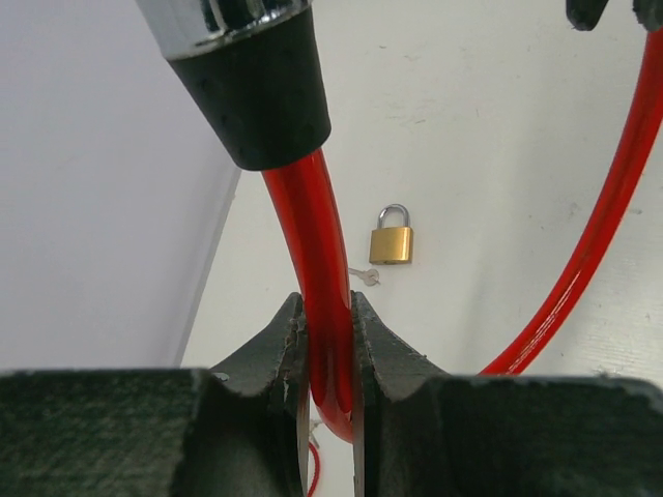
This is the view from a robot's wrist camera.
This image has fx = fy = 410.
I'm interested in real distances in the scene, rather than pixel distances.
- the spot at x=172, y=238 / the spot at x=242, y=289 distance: 13.2 centimetres
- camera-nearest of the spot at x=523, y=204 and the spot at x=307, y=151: the spot at x=307, y=151
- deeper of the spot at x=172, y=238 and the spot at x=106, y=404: the spot at x=172, y=238
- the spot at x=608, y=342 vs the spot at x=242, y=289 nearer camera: the spot at x=608, y=342
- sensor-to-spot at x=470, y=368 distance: 38.9 centimetres
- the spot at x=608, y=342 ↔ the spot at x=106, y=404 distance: 40.3 centimetres
